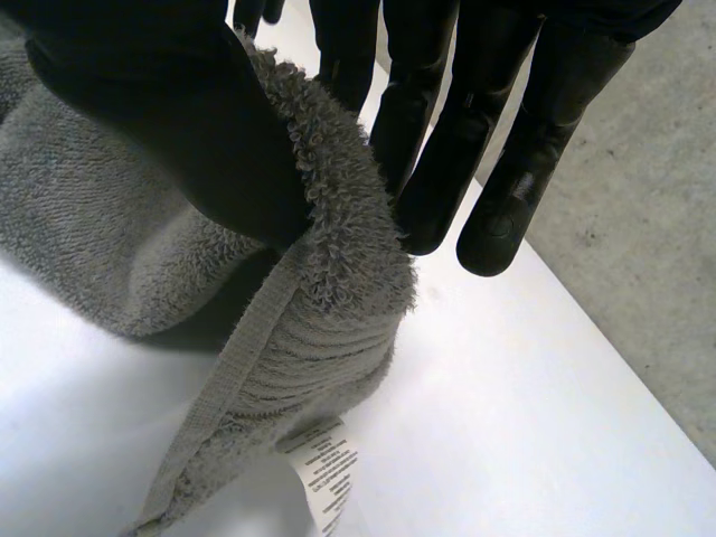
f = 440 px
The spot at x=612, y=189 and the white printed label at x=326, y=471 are 22.7 inches apart.
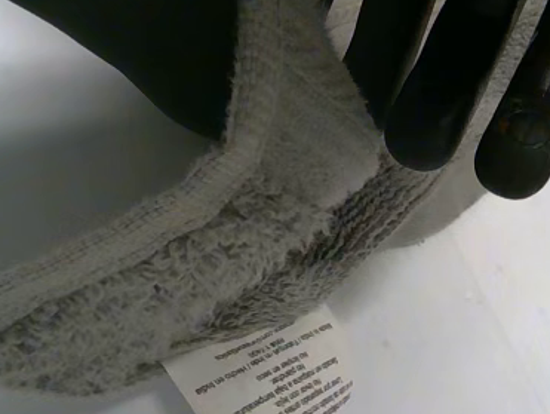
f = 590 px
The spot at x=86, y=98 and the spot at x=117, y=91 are 0.3 inches apart.
